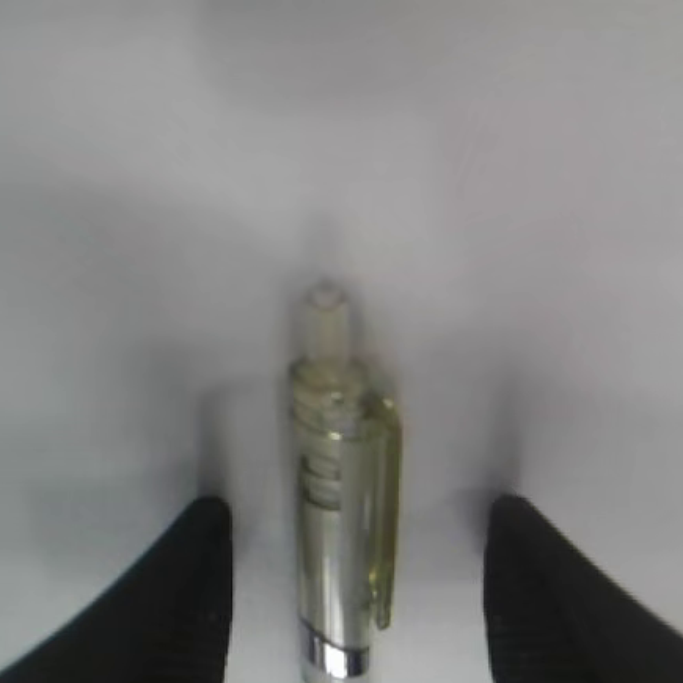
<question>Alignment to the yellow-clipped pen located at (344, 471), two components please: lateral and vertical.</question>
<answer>Left by 0 cm, up by 2 cm.</answer>
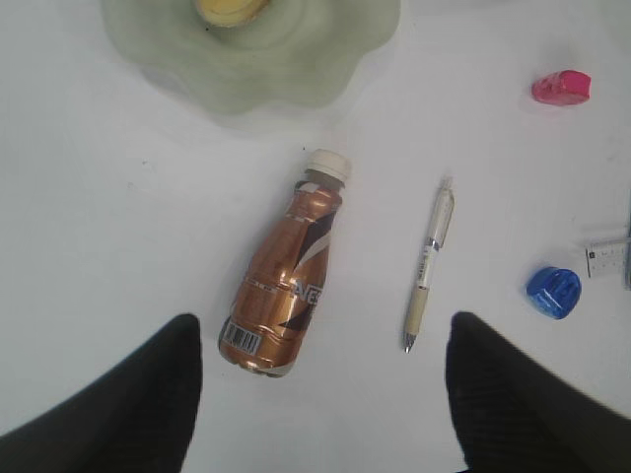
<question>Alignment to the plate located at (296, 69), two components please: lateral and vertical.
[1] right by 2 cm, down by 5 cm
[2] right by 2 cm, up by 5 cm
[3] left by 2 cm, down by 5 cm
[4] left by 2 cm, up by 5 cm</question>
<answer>[4]</answer>
